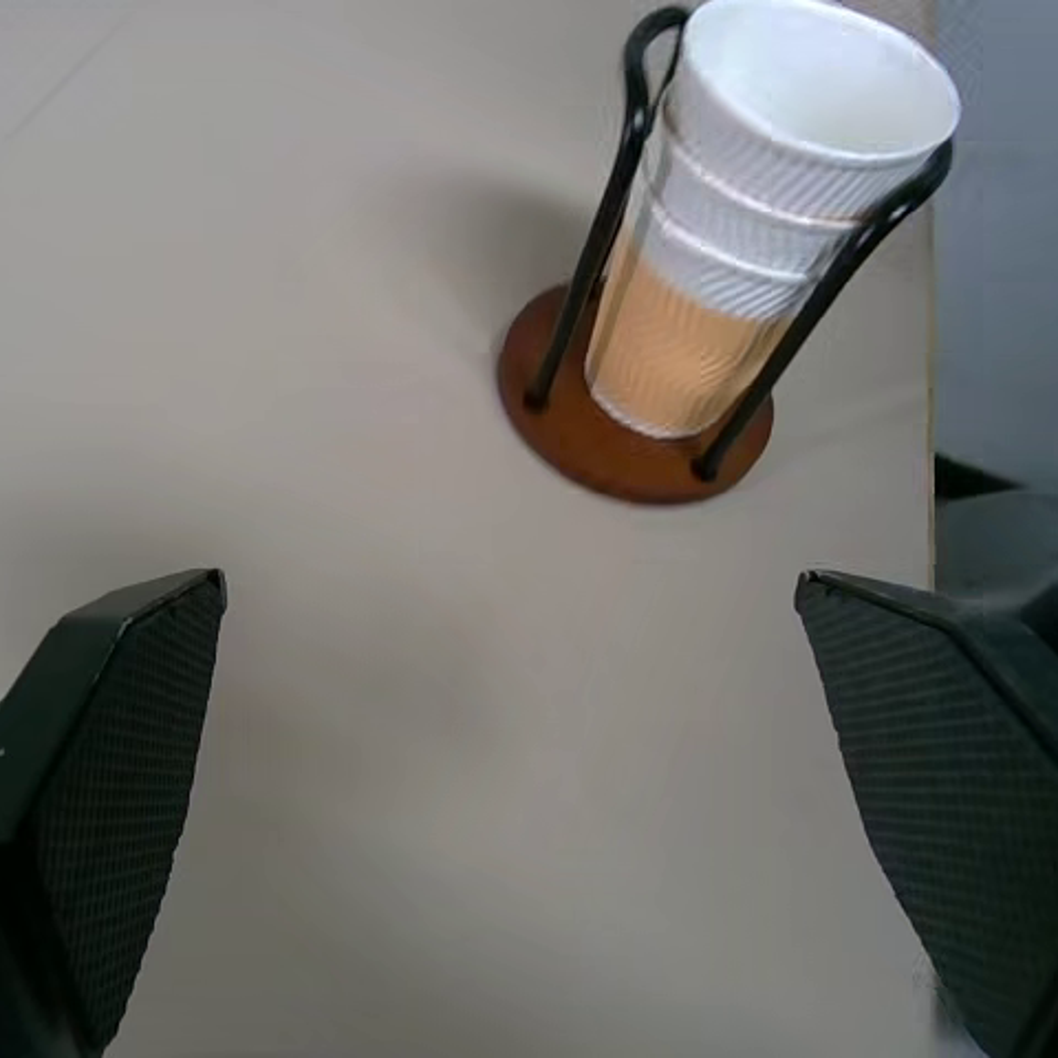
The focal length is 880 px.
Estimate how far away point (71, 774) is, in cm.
6.4
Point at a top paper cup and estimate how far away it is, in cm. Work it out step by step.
Pixel: (807, 104)
Endpoints: (681, 58), (930, 155)
Span in the image = √((930 − 681)² + (155 − 58)²) = 267 px
Physical span ≈ 6.4 cm
Depth = focal length × physical span / span in the image = 880 × 6.4 / 267 = 21.1 cm
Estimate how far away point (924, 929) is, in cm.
7.8
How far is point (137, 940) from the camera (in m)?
0.075
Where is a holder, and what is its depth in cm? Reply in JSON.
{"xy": [635, 468], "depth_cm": 30.4}
